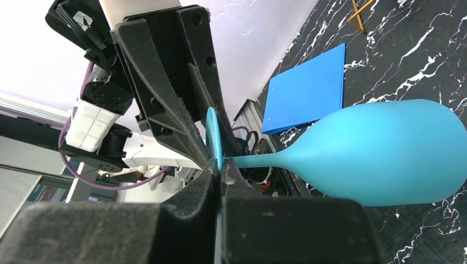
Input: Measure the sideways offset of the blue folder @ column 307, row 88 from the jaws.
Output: Maybe 17.6 centimeters right.
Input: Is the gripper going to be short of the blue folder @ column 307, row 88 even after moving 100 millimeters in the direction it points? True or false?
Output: true
